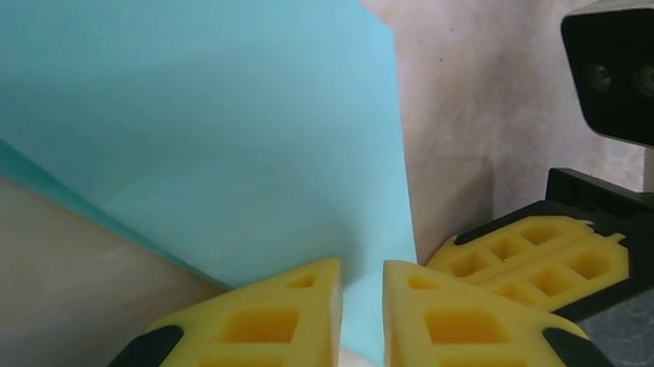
**in my own camera frame should I move up or down so I'm pointing straight at the teal-blue paper near (200, 90)**
Up

**distance left right from fingers to the teal-blue paper near (200, 90) (meters)? Round it.**
Left: 0.03m

